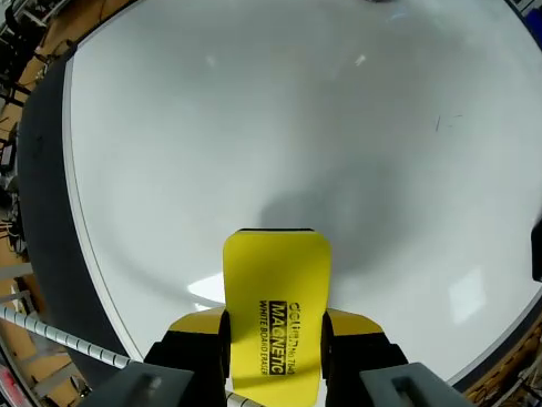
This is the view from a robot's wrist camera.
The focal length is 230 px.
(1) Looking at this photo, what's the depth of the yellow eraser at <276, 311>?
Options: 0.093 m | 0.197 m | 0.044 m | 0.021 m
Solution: 0.093 m
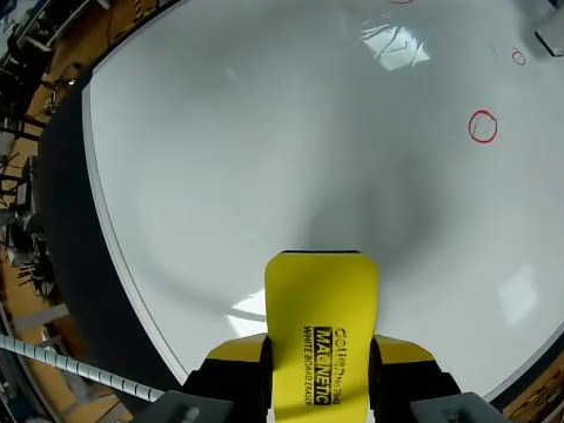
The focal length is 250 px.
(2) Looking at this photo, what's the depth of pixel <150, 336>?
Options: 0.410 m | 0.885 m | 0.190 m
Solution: 0.190 m
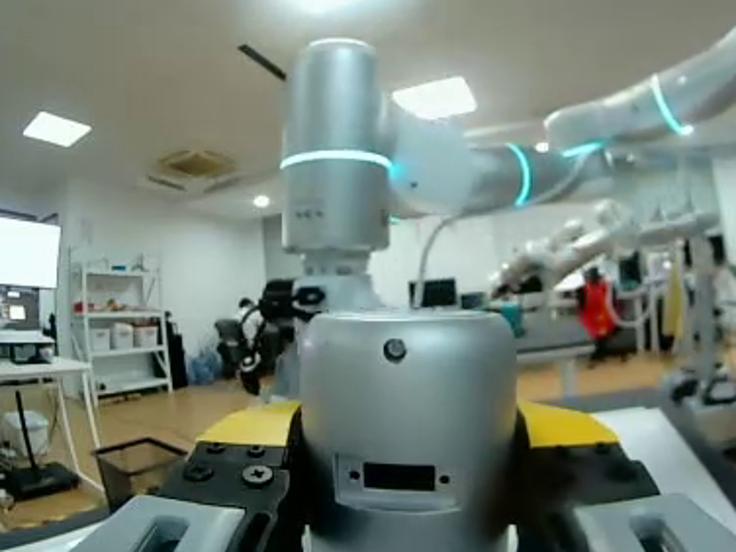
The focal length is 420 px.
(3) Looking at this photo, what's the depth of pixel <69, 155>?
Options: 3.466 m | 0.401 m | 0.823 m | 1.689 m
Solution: 3.466 m
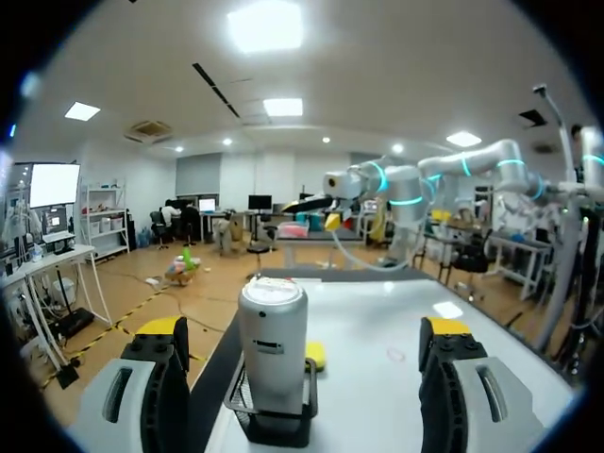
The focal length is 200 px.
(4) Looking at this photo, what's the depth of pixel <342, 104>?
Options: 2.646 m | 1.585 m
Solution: 2.646 m
